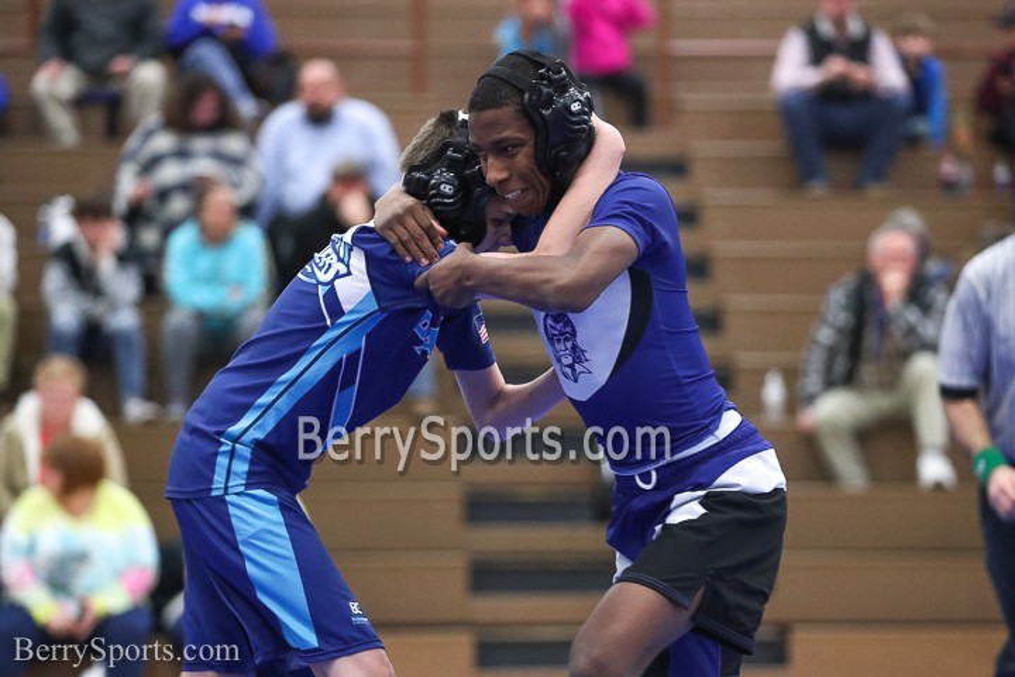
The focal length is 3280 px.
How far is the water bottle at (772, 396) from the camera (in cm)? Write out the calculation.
Edges: (773, 368), (773, 423)
True span ~ 27.4 cm
Span in the image = 423 - 368 = 55 px
Distance from the camera = focal length * true span / span in the image = 3280 * 27.4 / 55 = 1634.0 cm
